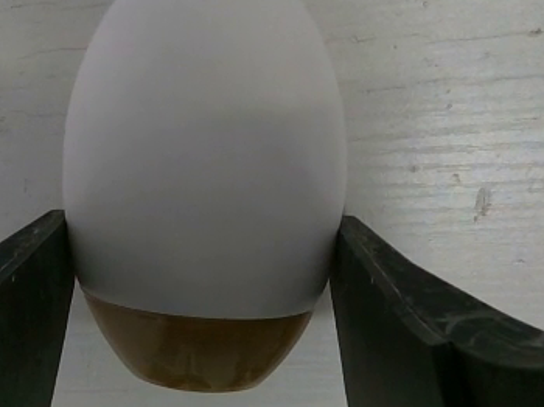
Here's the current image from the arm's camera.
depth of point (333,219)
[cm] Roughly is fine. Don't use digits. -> Fourteen centimetres
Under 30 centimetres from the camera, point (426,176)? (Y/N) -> Y
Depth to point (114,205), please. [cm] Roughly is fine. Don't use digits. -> Thirteen centimetres
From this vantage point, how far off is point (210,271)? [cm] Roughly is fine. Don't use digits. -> Fourteen centimetres
